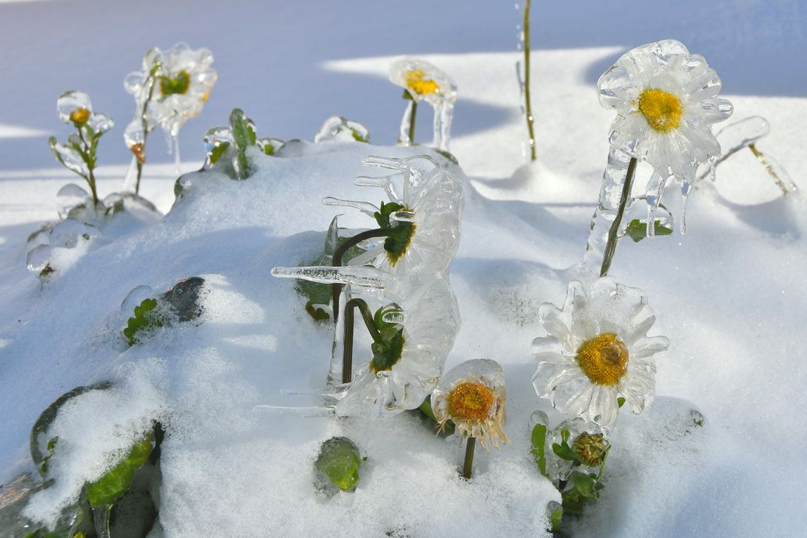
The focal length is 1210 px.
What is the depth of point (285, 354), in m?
0.437
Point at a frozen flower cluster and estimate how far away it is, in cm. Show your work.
Pixel: (399, 286)
Opposite edges: (384, 414), (415, 157)
Apparent size = sqrt((415 - 384)^2 + (414 - 157)^2) = 259 px
Actual size: about 8.3 cm
Depth = focal length * actual size / apparent size = 1210 * 8.3 / 259 = 38.8 cm
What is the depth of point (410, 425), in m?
0.431
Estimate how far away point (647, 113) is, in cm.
41.6
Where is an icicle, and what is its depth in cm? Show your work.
Pixel: (338, 276)
Opposite edges: (272, 271), (393, 279)
Apparent size = sqrt((393 - 272)^2 + (279 - 271)^2) = 121 px
Actual size: about 3.8 cm
Depth = focal length * actual size / apparent size = 1210 * 3.8 / 121 = 38.0 cm
